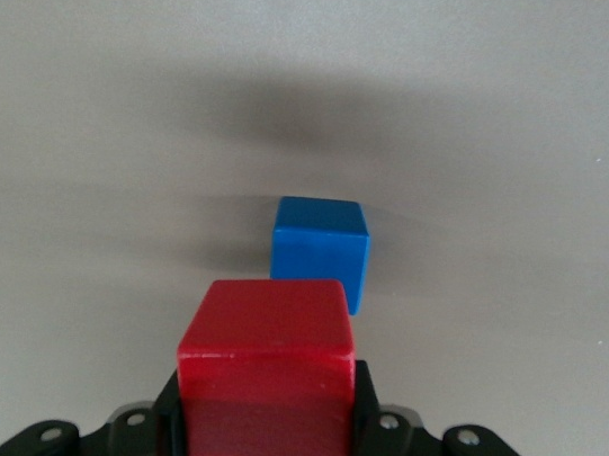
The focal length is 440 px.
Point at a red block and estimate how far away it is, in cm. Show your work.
Location: (266, 354)
Opposite edges: (179, 384), (352, 384)
Apparent span = 352 − 179 = 173 px
Physical span ≈ 5.1 cm
Depth = focal length × physical span / apparent span = 440 × 5.1 / 173 = 13.0 cm
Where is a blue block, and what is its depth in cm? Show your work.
Location: (321, 239)
Opposite edges: (273, 247), (365, 260)
Apparent span = √((365 − 273)² + (260 − 247)²) = 93 px
Physical span ≈ 4.9 cm
Depth = focal length × physical span / apparent span = 440 × 4.9 / 93 = 23.2 cm
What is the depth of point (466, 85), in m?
0.238
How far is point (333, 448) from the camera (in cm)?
13.0
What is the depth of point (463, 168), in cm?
25.5
